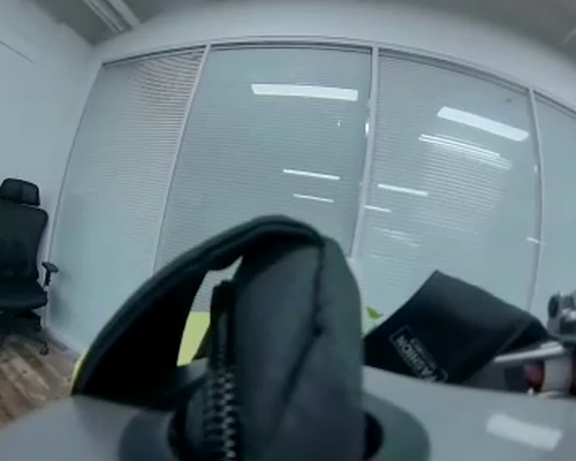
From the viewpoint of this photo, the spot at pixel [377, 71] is 130.5 centimetres away.
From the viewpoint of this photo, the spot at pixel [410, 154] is 124.5 centimetres away.
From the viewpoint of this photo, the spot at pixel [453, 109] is 124.6 centimetres away.
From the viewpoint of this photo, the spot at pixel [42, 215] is 136.0 centimetres away.
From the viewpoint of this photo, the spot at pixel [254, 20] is 142.0 centimetres away.
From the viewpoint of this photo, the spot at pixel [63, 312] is 137.9 centimetres away.
